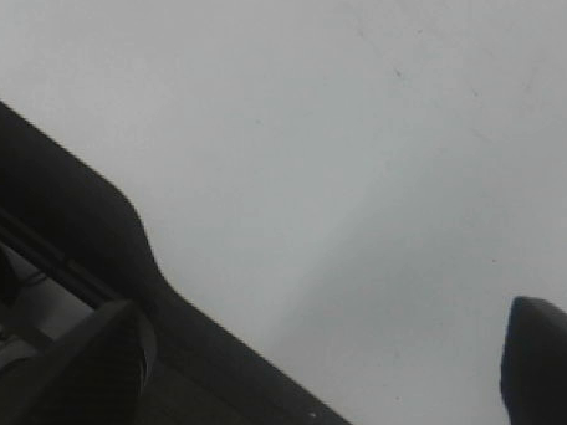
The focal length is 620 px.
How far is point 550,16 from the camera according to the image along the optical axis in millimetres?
343

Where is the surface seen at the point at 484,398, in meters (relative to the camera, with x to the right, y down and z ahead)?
(0.111, 0.102, 0.342)

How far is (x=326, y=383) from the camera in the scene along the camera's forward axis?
337mm

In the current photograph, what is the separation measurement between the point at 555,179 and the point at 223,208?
187 millimetres

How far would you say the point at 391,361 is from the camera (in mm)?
339

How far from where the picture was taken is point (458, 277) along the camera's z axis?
1.119 feet

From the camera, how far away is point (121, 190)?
1.097ft

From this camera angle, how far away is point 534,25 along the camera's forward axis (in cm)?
34.3

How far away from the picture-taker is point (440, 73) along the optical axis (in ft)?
1.113

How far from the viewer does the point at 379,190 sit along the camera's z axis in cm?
33.8

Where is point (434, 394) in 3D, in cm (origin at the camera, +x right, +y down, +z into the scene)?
(8.3, 9.9, 34.1)

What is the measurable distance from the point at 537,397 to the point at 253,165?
24.3cm

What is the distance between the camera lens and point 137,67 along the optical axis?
1.080 feet

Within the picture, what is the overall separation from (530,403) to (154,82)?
0.878 ft

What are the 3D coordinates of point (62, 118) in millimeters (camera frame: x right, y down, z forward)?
(-113, -49, 328)

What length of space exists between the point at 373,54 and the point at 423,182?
76mm

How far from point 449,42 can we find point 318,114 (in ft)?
0.278

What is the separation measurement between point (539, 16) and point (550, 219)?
0.116 m
